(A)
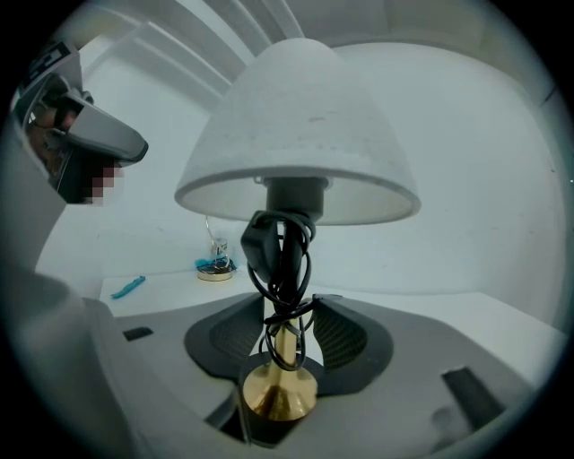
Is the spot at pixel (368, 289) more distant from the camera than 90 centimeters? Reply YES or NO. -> NO
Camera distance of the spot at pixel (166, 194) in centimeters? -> ~45.0 centimeters
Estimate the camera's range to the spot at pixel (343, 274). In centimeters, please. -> ~48.6 centimeters
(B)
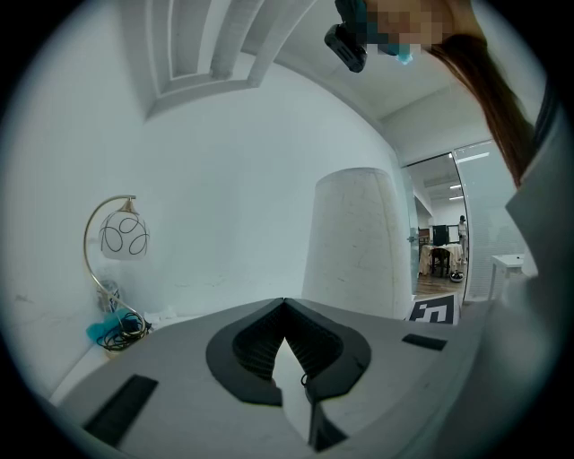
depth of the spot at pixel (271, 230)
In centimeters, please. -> ~59.3 centimeters
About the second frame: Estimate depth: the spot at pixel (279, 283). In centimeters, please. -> ~59.4 centimeters
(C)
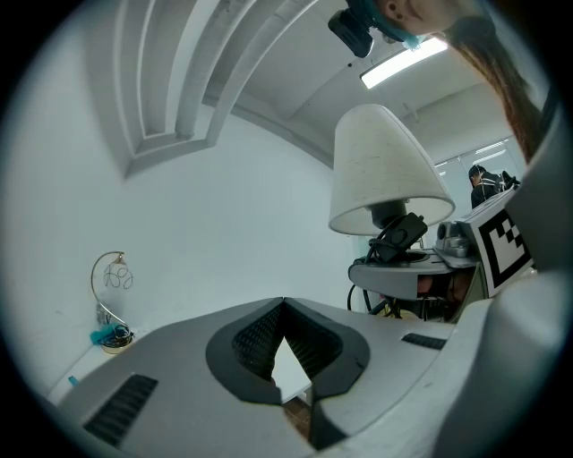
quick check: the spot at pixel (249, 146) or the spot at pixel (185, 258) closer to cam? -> the spot at pixel (185, 258)
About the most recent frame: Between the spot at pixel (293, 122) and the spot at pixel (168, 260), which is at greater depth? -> the spot at pixel (293, 122)
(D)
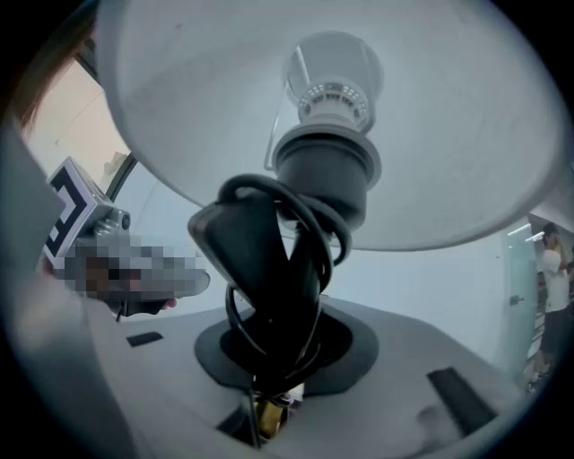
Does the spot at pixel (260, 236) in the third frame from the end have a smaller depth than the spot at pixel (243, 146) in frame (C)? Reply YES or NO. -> YES
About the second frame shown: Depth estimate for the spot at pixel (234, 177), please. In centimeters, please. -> ~52.7 centimeters
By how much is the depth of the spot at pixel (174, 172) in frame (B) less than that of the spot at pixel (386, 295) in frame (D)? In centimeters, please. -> 32.0 centimeters
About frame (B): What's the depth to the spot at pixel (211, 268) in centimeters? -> ~45.8 centimeters
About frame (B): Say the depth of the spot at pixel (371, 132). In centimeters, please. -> ~134.2 centimeters
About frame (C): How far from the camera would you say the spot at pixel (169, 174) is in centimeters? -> ~65.0 centimeters
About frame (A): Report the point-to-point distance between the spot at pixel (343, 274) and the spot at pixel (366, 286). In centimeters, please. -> ~10.5 centimeters
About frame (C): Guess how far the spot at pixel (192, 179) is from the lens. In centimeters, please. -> ~74.1 centimeters
